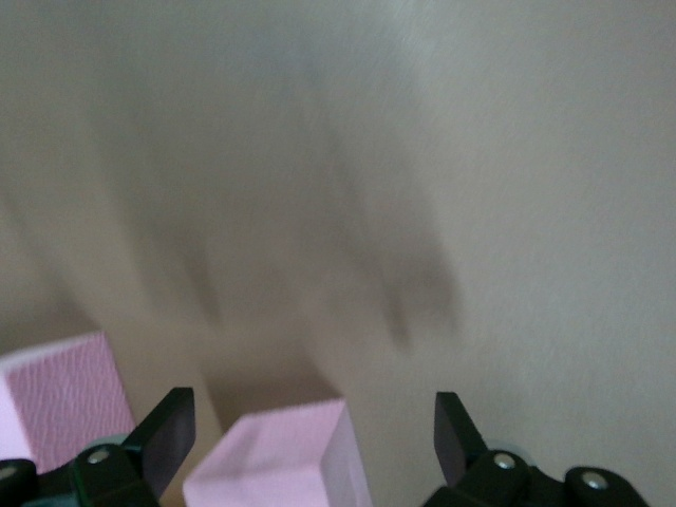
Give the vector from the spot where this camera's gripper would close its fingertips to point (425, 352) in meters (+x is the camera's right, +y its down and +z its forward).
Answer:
(0.051, -0.017, 0.034)

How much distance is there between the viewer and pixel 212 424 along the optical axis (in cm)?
22.4

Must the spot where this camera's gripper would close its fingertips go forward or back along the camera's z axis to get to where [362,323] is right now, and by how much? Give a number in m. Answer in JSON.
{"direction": "forward", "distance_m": 0.038}

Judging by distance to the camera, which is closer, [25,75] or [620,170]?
[620,170]

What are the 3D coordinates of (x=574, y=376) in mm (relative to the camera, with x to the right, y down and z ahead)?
(107, 55, 187)

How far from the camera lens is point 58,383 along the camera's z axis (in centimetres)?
19.5

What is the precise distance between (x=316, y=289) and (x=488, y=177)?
0.097 meters

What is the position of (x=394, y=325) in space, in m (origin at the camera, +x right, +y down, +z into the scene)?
(0.026, 0.033, 0.200)

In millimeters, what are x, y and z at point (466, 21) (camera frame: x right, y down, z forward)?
(55, -104, 179)

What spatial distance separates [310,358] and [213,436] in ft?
0.241

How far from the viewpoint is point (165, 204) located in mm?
214

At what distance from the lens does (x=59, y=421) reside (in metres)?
0.190

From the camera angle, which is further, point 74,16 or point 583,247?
point 74,16

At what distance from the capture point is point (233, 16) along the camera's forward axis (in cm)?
19.7

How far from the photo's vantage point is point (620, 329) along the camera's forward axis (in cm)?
18.2

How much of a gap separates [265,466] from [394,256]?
0.106 metres

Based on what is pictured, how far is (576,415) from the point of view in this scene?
0.620 ft

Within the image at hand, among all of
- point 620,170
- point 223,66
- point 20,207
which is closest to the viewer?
point 620,170

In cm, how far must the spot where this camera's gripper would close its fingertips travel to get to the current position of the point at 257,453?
3.5

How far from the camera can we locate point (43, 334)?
0.237 m

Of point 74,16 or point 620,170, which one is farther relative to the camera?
point 74,16

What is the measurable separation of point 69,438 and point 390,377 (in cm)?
15.6

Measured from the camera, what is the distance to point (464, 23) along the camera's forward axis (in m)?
0.179

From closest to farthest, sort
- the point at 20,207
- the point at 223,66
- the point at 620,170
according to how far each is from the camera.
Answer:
the point at 620,170, the point at 223,66, the point at 20,207

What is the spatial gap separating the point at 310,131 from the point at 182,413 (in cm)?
13.4

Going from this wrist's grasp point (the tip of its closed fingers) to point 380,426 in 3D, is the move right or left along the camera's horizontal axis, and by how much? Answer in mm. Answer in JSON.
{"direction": "right", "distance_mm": 30}

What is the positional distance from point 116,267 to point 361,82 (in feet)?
0.533
